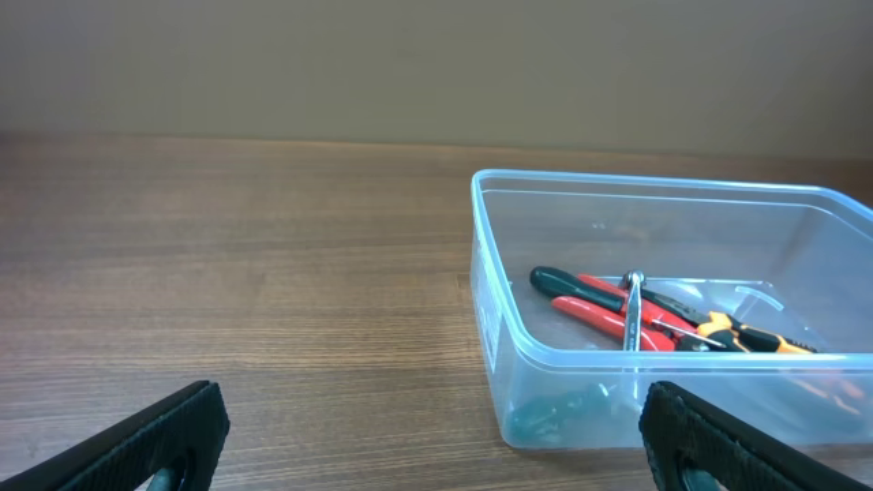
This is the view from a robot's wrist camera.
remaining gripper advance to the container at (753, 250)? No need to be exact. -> ~28 centimetres
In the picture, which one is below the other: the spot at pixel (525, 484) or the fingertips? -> the spot at pixel (525, 484)
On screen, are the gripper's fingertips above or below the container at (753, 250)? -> below
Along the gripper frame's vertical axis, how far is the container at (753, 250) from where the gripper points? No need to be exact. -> down by 10 centimetres
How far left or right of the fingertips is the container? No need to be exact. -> right by 28 centimetres
